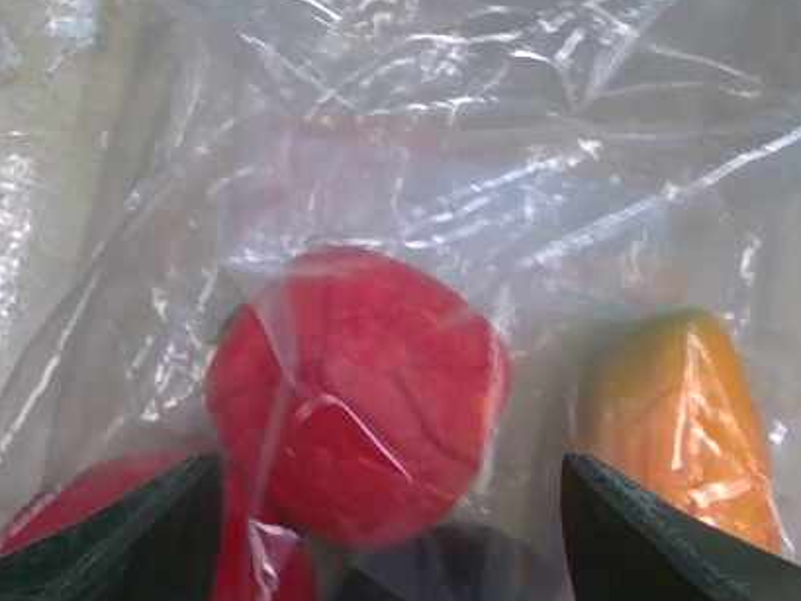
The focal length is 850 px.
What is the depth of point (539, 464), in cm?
23.6
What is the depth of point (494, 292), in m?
0.239
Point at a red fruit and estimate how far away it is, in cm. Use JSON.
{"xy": [386, 406], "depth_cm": 16.7}
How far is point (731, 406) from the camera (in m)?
0.203
